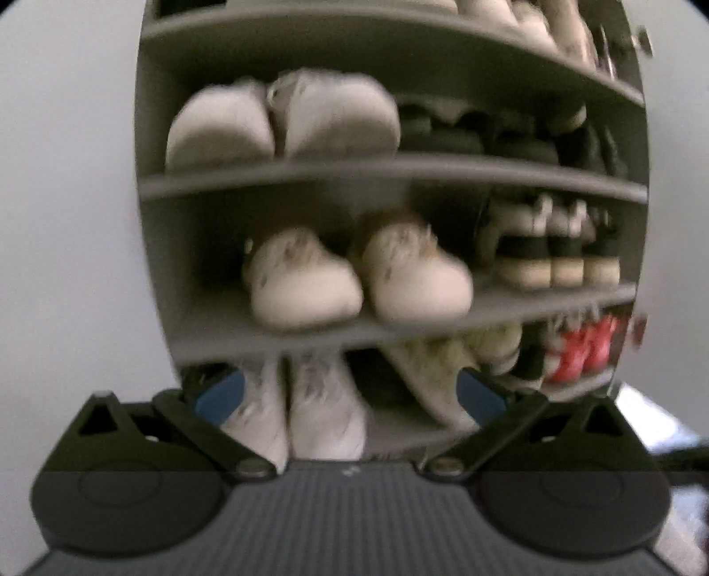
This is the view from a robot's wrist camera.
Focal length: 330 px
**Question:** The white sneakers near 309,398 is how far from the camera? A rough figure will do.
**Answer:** approx. 36 centimetres

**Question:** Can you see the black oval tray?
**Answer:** no

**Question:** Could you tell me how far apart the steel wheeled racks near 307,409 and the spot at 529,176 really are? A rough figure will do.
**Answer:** no steel wheeled racks in view

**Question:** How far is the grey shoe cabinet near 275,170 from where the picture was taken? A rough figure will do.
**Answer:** approx. 28 centimetres

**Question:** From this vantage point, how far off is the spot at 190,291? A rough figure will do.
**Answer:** approx. 42 centimetres

